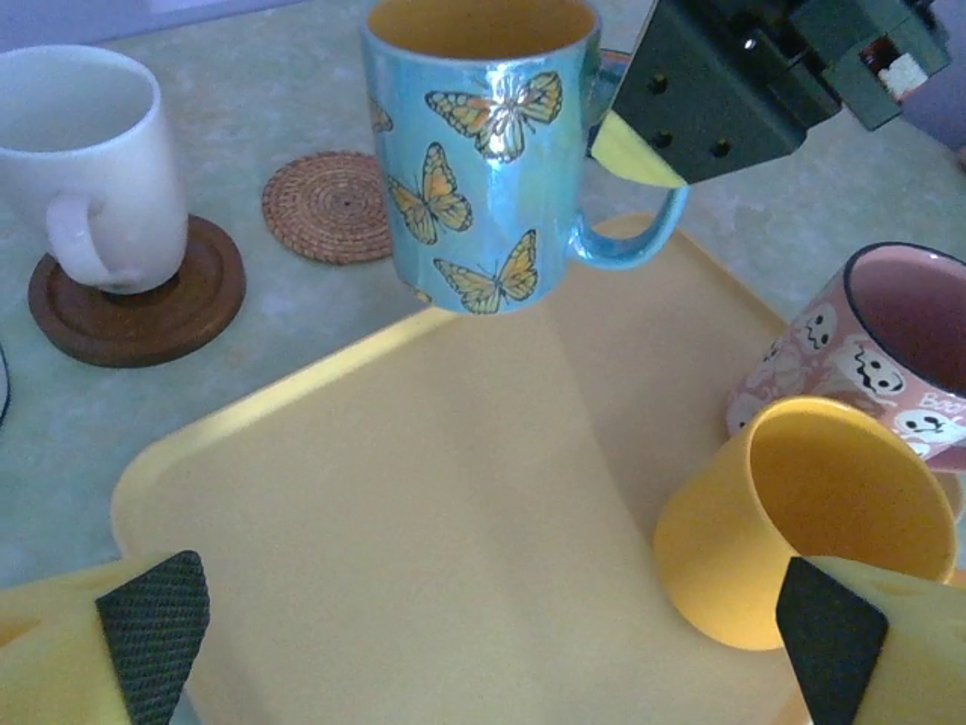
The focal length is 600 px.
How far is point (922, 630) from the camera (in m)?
0.067
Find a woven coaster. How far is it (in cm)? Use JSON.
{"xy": [329, 207], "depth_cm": 39.2}
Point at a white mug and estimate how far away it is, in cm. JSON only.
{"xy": [91, 159], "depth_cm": 24.3}
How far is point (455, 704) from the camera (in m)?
0.243
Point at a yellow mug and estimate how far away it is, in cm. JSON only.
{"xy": [800, 521], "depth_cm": 28.4}
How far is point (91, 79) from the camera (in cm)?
28.2
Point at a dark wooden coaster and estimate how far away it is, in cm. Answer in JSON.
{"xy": [151, 302], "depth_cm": 32.4}
